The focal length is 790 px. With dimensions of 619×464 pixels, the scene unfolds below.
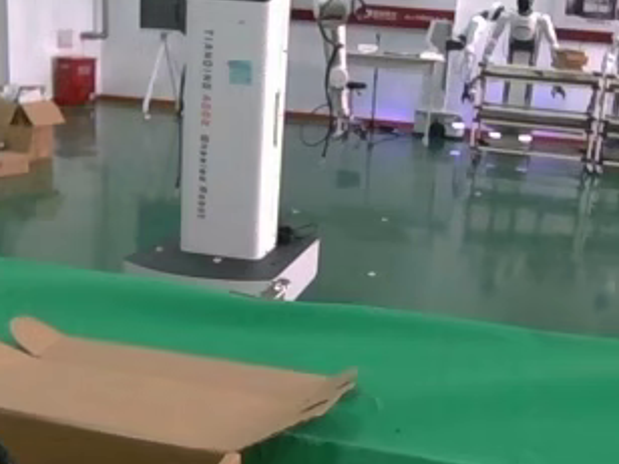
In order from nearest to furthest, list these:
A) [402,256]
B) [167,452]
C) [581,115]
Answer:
[167,452], [402,256], [581,115]

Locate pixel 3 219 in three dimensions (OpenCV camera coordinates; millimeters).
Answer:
(-1504, -57, 3979)

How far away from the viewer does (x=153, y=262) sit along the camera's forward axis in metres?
2.61

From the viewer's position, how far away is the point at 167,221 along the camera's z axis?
13.301ft

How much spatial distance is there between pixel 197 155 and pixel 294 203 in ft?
6.07

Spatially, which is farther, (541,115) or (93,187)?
(541,115)

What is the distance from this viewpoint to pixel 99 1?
23.385 ft

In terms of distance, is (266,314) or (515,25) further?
(515,25)

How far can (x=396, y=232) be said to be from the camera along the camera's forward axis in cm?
403.5

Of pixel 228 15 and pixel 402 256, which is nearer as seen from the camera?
pixel 228 15

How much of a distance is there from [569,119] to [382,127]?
1486 mm

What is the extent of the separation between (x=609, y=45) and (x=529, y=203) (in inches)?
80.62

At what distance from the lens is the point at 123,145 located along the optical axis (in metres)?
5.80

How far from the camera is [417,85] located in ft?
20.72

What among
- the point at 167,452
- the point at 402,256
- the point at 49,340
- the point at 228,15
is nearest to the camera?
the point at 167,452

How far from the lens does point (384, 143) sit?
611.9 centimetres

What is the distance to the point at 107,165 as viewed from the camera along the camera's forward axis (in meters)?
5.17

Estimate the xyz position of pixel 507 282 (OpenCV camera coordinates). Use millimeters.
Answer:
(858, 218, 3362)

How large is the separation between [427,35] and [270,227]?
160.43 inches

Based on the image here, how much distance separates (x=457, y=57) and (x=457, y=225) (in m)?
2.33

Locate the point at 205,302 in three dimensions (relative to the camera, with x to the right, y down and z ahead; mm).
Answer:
(-105, 72, 813)

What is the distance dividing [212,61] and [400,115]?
4019 mm

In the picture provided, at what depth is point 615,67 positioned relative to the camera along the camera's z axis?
5.68 metres
